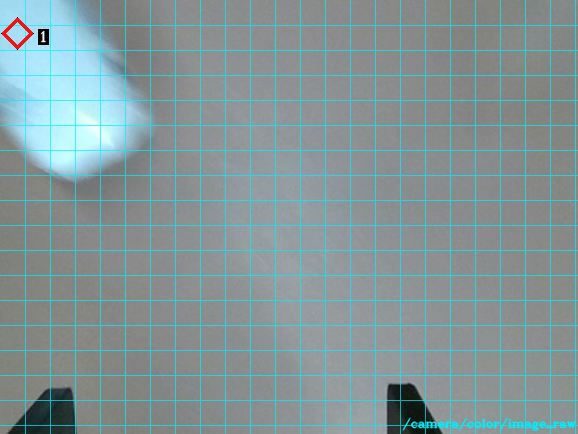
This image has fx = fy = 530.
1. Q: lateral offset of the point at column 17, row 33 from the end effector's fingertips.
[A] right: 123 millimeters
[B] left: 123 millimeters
B
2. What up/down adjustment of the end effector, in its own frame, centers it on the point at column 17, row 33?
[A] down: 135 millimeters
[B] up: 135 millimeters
B
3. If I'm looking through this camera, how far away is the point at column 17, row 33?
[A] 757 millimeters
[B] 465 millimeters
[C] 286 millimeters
C
